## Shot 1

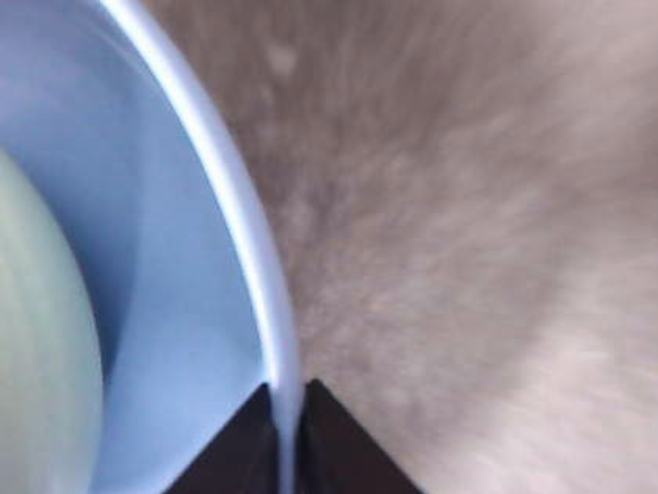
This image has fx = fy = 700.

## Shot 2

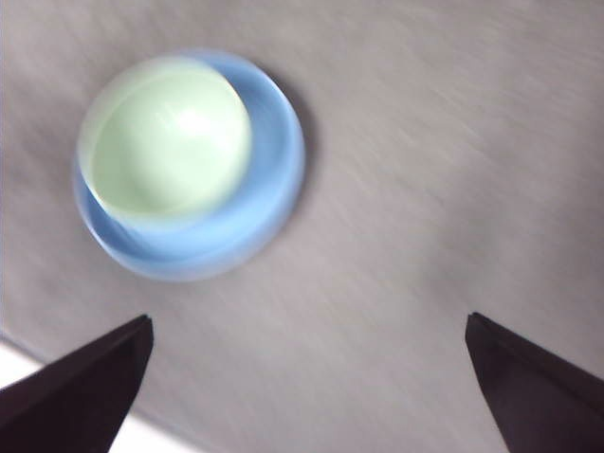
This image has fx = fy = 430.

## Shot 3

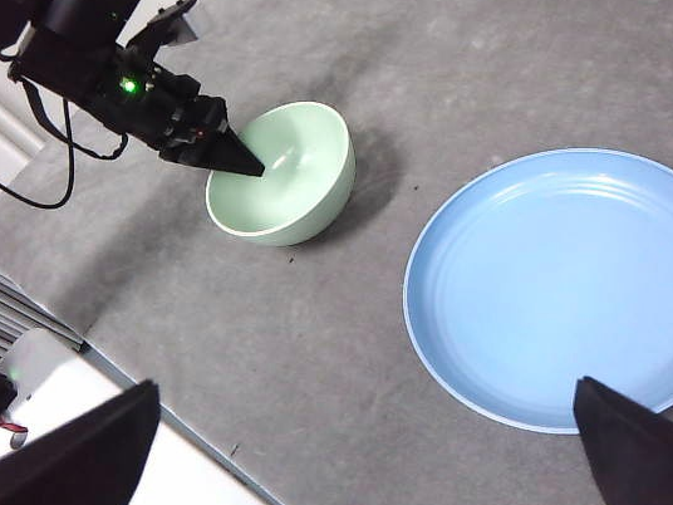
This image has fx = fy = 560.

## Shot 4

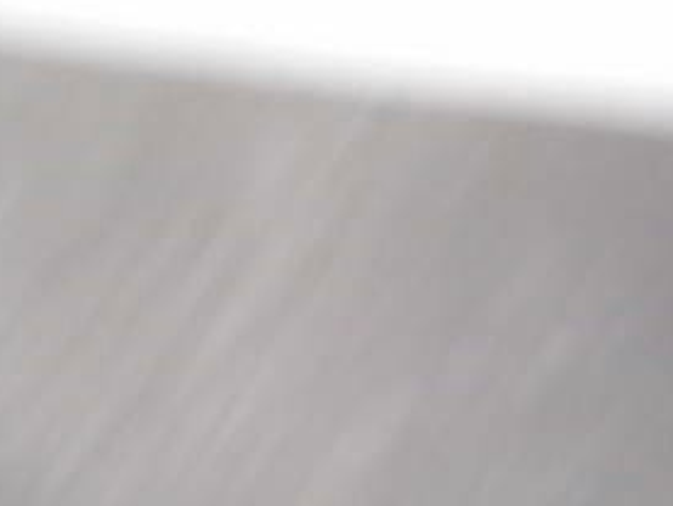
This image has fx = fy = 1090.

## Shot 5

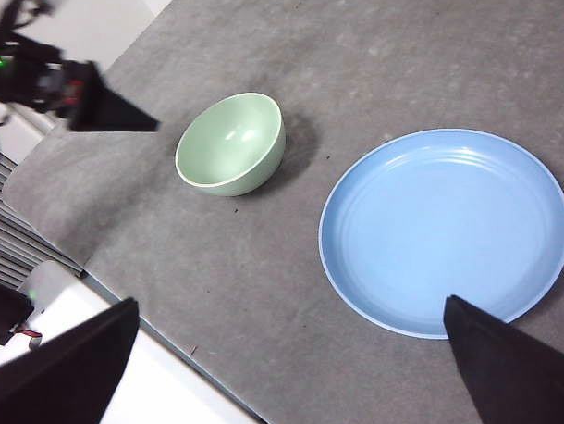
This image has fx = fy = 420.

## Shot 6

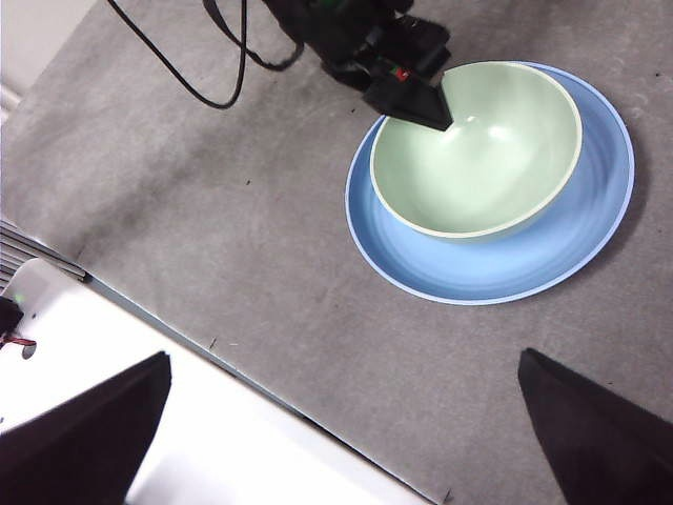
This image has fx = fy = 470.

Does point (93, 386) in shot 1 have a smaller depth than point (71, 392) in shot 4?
Yes
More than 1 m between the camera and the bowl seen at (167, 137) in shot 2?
No
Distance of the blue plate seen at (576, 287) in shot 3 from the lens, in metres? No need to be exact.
0.36 m
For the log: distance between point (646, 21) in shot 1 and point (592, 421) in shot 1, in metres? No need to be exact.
0.09 m
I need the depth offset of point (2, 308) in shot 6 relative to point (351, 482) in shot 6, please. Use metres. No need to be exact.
0.17 m
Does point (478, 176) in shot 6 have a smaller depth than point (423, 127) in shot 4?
Yes
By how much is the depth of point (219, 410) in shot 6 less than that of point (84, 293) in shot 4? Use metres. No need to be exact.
0.21 m
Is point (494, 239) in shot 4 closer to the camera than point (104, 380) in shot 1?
No
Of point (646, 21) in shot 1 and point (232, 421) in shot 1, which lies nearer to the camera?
Point (232, 421) in shot 1
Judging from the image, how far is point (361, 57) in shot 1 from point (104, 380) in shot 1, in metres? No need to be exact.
0.10 m
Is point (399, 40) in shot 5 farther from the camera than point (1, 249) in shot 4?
No
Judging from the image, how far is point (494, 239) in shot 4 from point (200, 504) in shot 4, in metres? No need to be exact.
0.25 m
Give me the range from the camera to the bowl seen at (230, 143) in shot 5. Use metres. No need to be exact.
0.54 m
